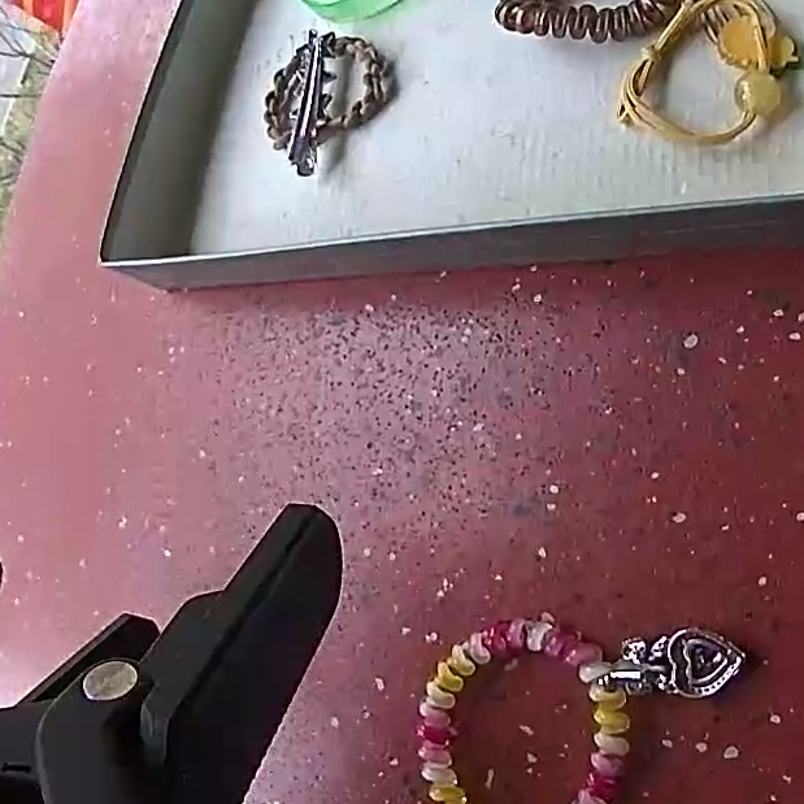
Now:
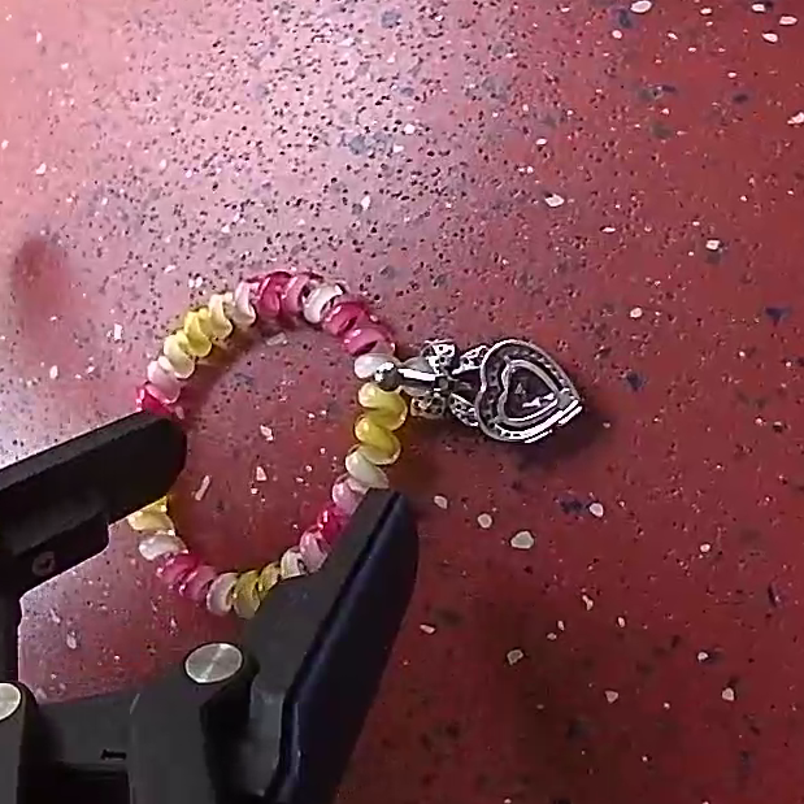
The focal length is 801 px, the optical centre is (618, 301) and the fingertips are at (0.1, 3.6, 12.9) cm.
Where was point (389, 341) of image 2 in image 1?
[598, 652]
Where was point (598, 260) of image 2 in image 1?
[724, 552]
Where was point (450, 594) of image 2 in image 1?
[692, 802]
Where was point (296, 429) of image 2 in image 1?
[547, 721]
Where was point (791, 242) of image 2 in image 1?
out of view
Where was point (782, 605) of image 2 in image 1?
out of view
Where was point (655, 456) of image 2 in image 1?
[803, 672]
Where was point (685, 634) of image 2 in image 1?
out of view
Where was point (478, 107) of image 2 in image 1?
[599, 459]
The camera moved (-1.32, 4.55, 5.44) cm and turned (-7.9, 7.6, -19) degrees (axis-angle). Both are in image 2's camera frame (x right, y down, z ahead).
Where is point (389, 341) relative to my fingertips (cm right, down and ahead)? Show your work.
Match in image 1: (598, 652)
Lens distortion: too large to triangulate
Estimated depth ≈ 14.8 cm
Right of the camera ≈ -4.4 cm
Down from the camera ≈ 0.8 cm
Offset = (right, down, depth) - fingertips = (-4.4, 0.8, 14.8) - (0.1, 3.6, 12.9) = (-4.5, -2.8, 1.9) cm
Between the fingers? no
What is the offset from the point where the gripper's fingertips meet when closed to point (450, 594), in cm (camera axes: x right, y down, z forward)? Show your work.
Match in image 1: (692, 802)
Lens distortion: too large to triangulate
Estimated depth ≈ 13.8 cm
Right of the camera ≈ -3.1 cm
Down from the camera ≈ 5.4 cm
Offset = (right, down, depth) - fingertips = (-3.1, 5.4, 13.8) - (0.1, 3.6, 12.9) = (-3.2, 1.8, 0.9) cm
Between the fingers? no
